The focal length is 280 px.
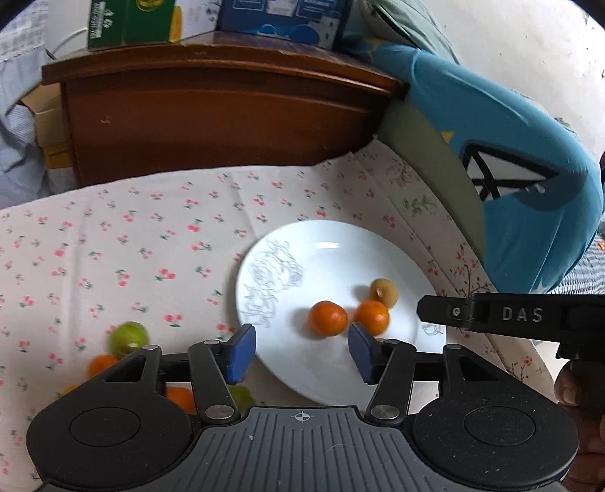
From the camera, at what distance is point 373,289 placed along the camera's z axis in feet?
0.87

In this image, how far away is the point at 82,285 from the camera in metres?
0.20

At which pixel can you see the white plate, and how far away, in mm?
[333, 261], 293 mm

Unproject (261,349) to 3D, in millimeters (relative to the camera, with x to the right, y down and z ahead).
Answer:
(-31, 65, 200)

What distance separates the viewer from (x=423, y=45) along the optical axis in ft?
1.07

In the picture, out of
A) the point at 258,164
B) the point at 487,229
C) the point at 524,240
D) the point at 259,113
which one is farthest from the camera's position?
the point at 258,164

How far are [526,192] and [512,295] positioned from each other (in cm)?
15.6

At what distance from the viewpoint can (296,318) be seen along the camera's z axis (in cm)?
23.9

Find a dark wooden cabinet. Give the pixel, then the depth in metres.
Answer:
[212,114], 0.315 metres

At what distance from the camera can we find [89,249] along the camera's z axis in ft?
0.73

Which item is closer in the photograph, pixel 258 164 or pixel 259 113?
pixel 259 113

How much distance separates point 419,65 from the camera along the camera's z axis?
0.29 m

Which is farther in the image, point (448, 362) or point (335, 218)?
point (335, 218)

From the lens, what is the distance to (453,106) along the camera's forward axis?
0.827ft

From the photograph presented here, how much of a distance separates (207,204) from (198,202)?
10mm

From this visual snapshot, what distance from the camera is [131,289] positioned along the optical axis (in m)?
0.21

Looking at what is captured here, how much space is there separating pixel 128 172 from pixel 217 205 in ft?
0.57

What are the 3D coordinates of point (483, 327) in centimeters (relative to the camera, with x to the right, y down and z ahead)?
(8.6, 3.2, 11.2)

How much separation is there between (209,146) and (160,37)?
171 millimetres

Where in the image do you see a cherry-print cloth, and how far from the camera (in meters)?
(159,235), 0.259 meters
